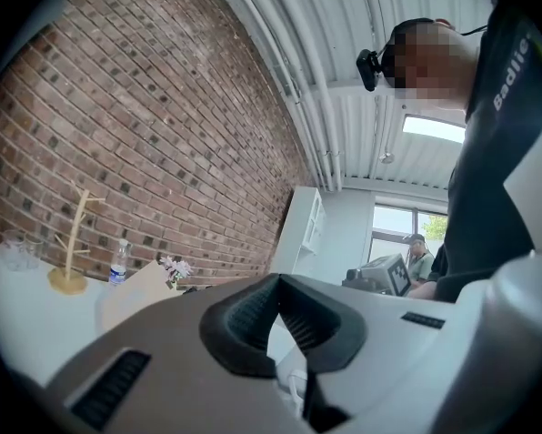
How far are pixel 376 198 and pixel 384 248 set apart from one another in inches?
38.58

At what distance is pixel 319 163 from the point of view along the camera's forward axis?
1.994 m

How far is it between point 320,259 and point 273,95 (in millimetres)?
2391

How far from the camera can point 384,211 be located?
7.469 feet

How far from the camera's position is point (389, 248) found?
6.764 ft

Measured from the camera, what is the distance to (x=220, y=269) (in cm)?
92.9

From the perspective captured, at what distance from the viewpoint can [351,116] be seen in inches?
52.63

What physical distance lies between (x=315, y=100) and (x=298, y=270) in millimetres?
2157

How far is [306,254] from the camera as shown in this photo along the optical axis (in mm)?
1897

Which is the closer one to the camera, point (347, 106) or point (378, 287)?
point (378, 287)

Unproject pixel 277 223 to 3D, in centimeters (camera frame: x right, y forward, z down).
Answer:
(7.5, 151.5, 7.1)

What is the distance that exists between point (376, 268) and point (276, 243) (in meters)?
1.433

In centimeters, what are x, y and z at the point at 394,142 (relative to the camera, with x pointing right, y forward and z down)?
(172.8, 135.2, -103.0)

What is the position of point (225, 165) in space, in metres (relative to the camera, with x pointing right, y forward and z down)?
(-0.287, 0.813, -0.325)

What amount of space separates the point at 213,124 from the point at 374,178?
283.0 centimetres

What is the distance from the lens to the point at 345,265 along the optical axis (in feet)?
6.796

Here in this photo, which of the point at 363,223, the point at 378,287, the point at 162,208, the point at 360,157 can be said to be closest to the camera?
the point at 378,287

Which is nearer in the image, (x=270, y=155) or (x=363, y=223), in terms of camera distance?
(x=270, y=155)

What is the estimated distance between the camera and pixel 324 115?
1256 mm

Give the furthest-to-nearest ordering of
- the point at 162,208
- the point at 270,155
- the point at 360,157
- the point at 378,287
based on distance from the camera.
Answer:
the point at 360,157
the point at 270,155
the point at 162,208
the point at 378,287

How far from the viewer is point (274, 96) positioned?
3.366 ft

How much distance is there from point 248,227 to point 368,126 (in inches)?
77.89

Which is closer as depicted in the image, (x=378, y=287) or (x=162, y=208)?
(x=378, y=287)
